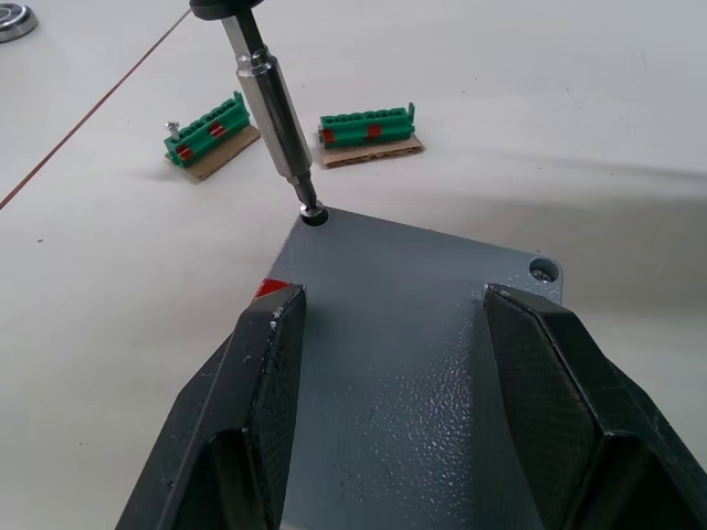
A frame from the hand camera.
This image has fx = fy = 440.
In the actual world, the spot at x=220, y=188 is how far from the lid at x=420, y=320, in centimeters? 14.7 centimeters.
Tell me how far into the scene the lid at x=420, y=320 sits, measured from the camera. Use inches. 3.9 inches.
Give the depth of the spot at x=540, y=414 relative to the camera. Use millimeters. 70 millimeters.
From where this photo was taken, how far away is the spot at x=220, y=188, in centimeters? 21.1 centimeters.
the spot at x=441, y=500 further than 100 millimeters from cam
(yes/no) No.
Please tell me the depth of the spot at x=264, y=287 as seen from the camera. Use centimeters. 10.2 centimeters.
